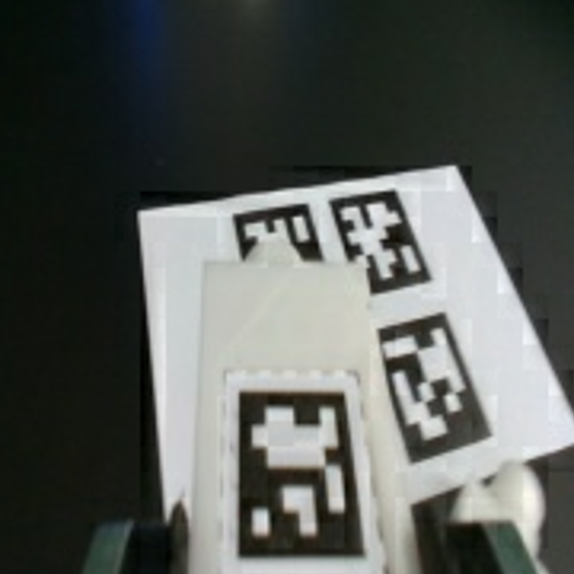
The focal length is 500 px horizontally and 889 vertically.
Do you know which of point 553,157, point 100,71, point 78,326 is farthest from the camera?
point 553,157

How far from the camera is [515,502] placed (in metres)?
0.205

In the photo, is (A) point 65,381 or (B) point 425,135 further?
(B) point 425,135

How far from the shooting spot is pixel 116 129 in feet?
1.006

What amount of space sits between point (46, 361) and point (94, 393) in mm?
24

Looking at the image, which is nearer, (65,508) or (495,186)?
(65,508)

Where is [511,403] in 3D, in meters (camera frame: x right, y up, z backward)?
(0.117, -0.034, -0.267)

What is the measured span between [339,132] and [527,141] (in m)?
0.145

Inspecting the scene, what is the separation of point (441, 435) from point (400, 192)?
0.350ft

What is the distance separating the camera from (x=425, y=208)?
0.324m

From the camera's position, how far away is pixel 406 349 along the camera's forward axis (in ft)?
0.887

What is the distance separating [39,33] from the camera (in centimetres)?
33.5

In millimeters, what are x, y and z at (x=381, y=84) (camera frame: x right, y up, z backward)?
(70, 85, -378)

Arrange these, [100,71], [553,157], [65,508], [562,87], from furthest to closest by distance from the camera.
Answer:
[562,87]
[553,157]
[100,71]
[65,508]

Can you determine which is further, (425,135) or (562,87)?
(562,87)

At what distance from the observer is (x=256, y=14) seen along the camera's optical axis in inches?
15.48

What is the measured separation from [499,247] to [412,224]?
55mm

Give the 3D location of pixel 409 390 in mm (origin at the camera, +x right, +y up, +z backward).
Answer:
(62, -30, -259)

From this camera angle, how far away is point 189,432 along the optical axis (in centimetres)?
22.7

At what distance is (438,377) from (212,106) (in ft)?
0.567

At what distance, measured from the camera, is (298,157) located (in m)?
0.324

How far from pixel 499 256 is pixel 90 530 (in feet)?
0.814

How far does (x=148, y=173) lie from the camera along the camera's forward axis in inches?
11.57
